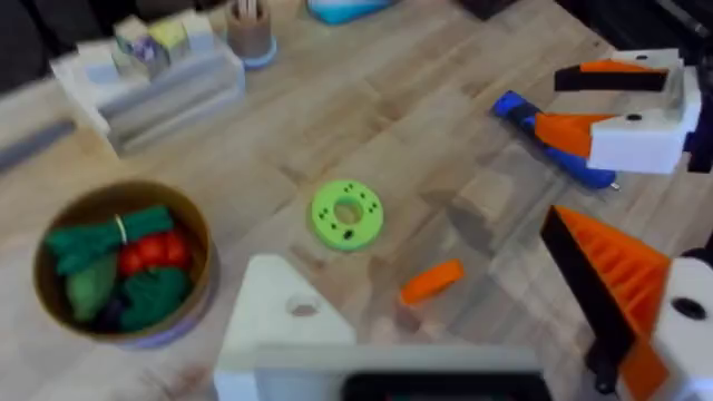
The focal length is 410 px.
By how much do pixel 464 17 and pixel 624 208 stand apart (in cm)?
42.5

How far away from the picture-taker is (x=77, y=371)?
0.381 m

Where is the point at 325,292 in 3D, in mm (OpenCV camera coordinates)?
(-31, 100, 460)

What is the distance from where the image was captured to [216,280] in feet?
1.448

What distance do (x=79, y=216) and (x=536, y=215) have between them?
543mm

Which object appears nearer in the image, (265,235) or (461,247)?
(265,235)

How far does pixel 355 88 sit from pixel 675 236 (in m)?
0.526

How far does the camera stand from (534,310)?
50.2cm

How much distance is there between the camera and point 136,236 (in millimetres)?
369

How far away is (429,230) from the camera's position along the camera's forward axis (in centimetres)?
52.5

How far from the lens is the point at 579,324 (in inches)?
19.92

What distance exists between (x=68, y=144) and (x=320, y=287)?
341 millimetres

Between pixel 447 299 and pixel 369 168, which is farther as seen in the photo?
pixel 369 168

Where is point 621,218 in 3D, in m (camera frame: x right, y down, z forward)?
(0.396, 0.021, 0.599)

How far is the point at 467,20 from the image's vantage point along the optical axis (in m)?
0.739

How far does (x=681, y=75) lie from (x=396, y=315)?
340 millimetres

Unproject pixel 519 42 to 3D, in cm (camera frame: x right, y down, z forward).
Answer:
(30.5, -29.6, 74.3)

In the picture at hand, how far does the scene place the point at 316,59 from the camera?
617mm

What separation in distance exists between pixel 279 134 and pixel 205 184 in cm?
11.8

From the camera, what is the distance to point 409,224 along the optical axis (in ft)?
1.714

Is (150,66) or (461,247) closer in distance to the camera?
(150,66)

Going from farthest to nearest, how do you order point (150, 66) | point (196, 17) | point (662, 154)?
1. point (196, 17)
2. point (150, 66)
3. point (662, 154)

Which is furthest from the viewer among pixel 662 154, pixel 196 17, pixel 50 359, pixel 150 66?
pixel 196 17
